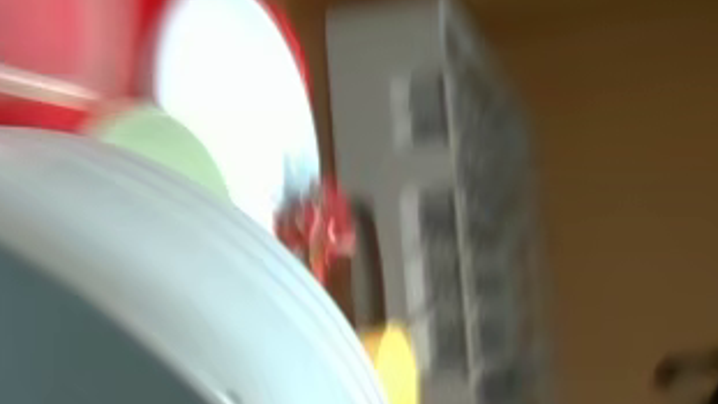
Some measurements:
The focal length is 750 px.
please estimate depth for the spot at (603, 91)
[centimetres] 91.1
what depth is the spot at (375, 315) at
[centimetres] 61.5
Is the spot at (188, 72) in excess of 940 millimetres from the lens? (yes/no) no
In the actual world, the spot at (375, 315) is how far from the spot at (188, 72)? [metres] 0.274
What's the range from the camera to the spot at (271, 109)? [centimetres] 51.3
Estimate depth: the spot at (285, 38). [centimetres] 53.6
